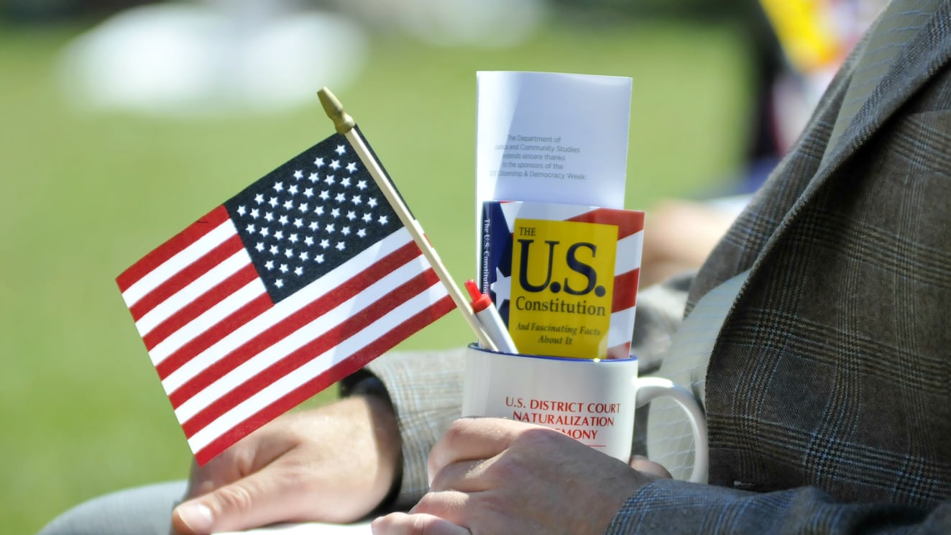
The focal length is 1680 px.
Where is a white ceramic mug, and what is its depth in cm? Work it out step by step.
Pixel: (575, 398)
Opposite edges: (466, 375), (705, 425)
Size in the image = sqrt((705 - 466)^2 + (425 - 375)^2) = 244 px
Real size: about 11.6 cm
Depth = focal length * real size / size in the image = 1680 * 11.6 / 244 = 79.9 cm
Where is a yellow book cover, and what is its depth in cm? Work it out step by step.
Pixel: (563, 275)
Opposite edges: (485, 203), (630, 336)
Size in the image = sqrt((630 - 485)^2 + (336 - 203)^2) = 197 px
Real size: about 9.3 cm
Depth = focal length * real size / size in the image = 1680 * 9.3 / 197 = 79.3 cm
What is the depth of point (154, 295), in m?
0.878
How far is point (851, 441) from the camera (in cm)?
79.5
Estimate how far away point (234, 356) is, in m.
0.877
